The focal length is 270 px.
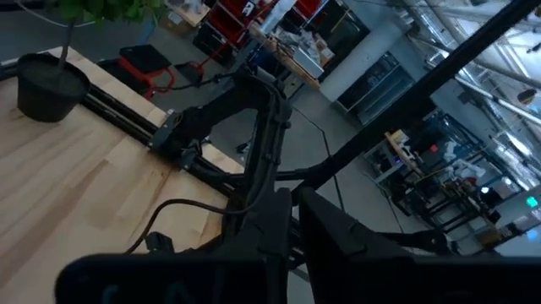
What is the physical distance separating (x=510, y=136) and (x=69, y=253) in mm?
6517

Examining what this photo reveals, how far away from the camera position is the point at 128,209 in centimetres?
56.7

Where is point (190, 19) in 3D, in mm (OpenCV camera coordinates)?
(-581, -960, 1937)

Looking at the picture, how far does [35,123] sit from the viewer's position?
551mm

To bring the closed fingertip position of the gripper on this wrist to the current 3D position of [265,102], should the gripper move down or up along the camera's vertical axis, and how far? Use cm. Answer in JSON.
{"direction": "up", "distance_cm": 11.0}

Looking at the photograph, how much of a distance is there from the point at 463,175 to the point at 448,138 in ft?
2.460

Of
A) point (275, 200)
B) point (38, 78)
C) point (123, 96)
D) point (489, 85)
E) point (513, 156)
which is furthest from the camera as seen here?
point (513, 156)

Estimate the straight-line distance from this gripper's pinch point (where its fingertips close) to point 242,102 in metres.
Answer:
0.454

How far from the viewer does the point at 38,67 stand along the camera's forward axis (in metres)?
0.532

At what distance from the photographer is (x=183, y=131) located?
706mm

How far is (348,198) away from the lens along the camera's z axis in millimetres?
3859

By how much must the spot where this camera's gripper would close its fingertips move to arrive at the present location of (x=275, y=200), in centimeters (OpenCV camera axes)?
(-0.9, -0.4, -1.9)

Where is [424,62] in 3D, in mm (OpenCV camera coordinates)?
(2968, -1802, 5284)

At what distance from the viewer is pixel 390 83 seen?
558.7 cm

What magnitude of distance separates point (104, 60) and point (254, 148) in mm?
2204

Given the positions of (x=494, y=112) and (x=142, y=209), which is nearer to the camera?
(x=142, y=209)

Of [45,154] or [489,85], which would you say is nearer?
[45,154]

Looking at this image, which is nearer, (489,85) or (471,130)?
(489,85)

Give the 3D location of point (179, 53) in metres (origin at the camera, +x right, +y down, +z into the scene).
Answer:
(-1.100, -1.199, 3.235)

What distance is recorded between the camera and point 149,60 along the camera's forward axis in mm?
2103

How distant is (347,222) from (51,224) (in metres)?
0.553

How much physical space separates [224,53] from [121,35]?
4.296 ft

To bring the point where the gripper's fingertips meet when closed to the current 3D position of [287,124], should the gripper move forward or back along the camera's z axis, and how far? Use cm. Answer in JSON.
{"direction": "forward", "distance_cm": 35.6}

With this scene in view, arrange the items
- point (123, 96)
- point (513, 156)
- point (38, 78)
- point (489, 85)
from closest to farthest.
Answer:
point (38, 78) → point (123, 96) → point (489, 85) → point (513, 156)

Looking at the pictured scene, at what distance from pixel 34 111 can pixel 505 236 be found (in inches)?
244.19

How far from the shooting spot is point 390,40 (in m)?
5.243

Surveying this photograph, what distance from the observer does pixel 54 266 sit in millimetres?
418
